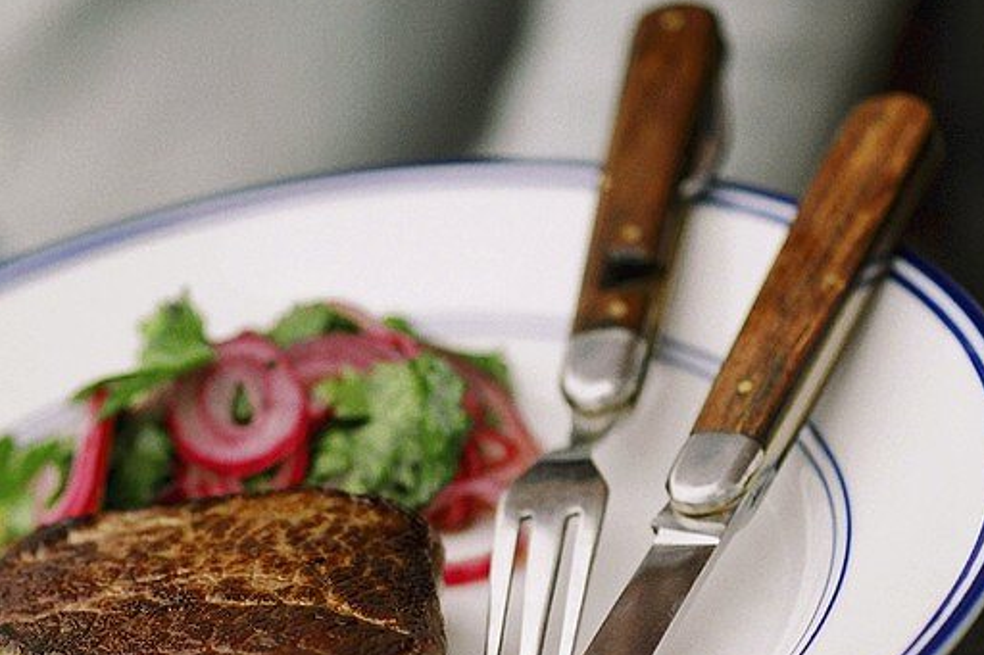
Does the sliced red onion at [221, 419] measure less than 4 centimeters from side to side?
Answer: yes
